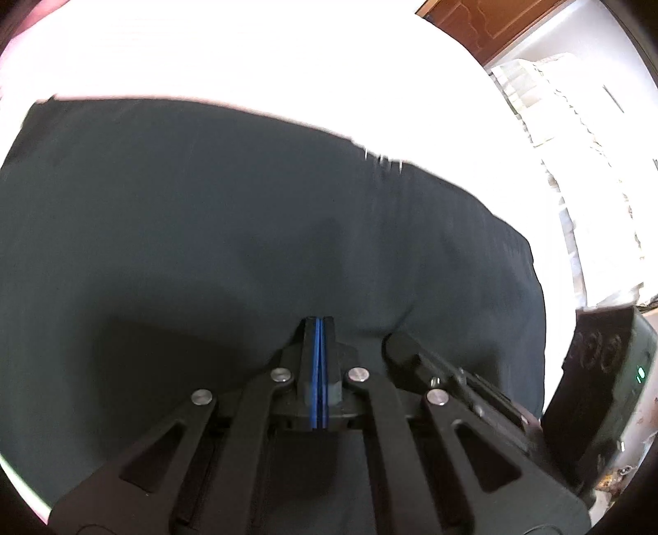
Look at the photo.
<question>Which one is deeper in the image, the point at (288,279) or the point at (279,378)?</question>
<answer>It's the point at (288,279).</answer>
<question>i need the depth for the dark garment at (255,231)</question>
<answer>Looks like 14.2 centimetres.</answer>
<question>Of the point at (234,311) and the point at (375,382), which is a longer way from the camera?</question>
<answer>The point at (234,311) lies farther out.</answer>
